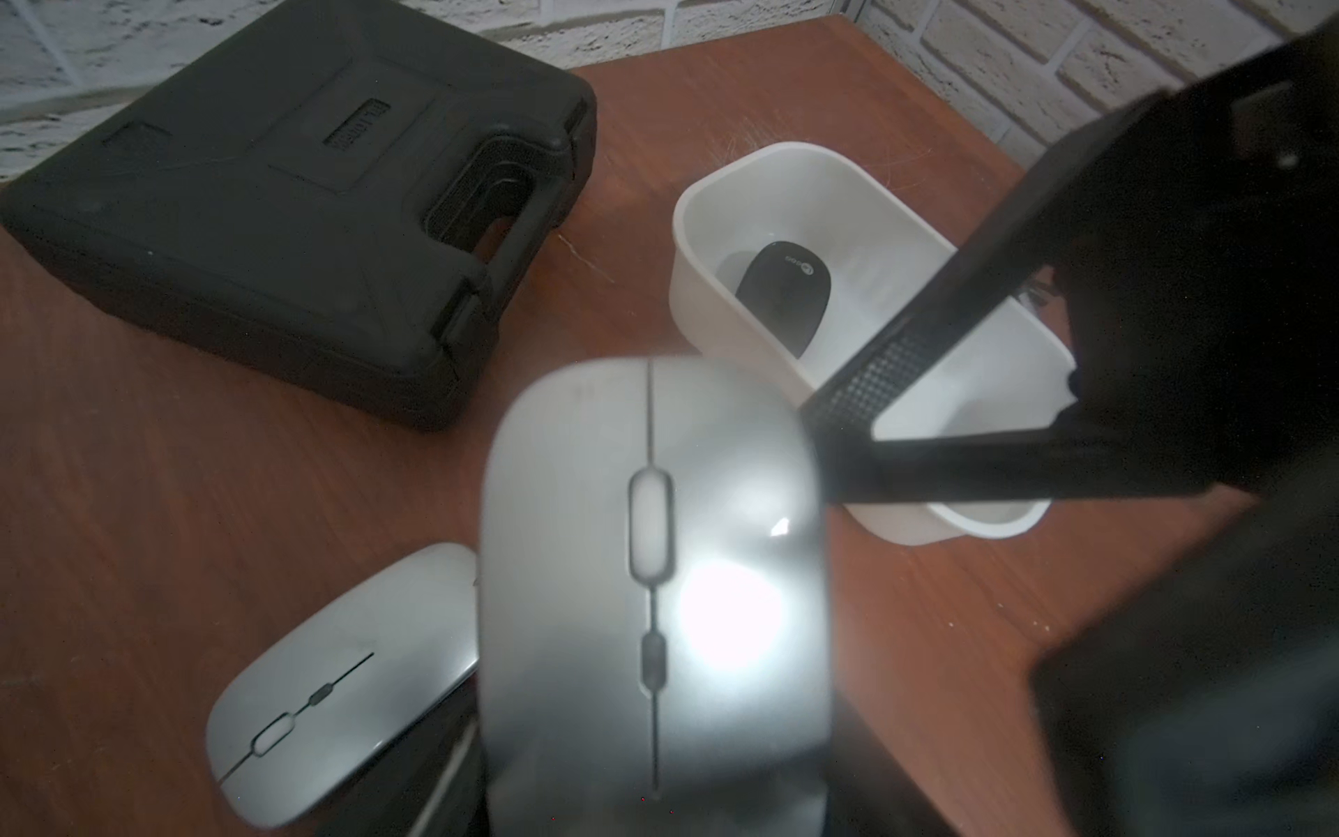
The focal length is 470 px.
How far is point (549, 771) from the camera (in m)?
0.062
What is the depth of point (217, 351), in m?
0.231
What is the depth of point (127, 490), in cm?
21.2
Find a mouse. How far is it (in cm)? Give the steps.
Location: (657, 632)
Edges: (479, 597), (828, 597)
Span in the image = 828 - 479 = 349 px
Physical span ≈ 4.8 cm
Distance from the camera = focal length × physical span / span in the image = 470 × 4.8 / 349 = 6.5 cm
